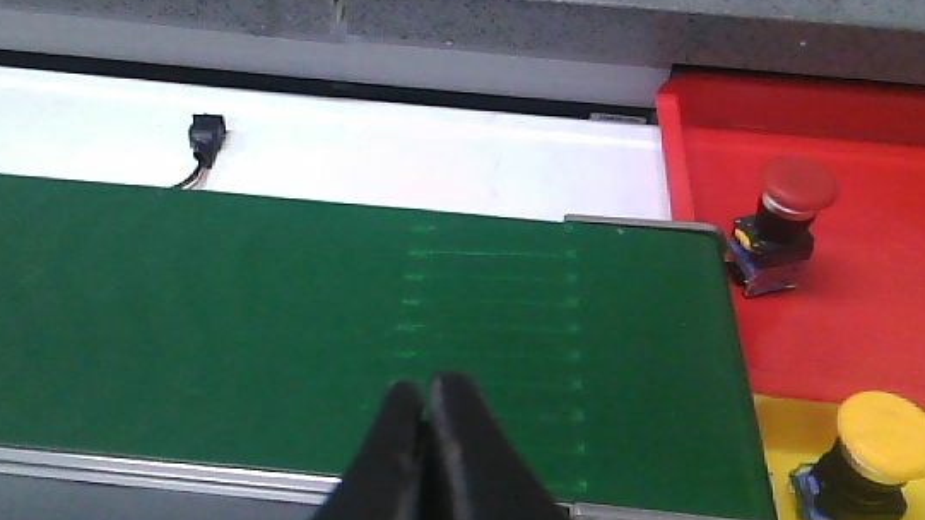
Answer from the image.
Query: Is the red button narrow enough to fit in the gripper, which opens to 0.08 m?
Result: Yes
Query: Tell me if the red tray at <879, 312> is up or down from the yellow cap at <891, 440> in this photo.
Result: Up
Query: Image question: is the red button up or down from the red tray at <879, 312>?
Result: Up
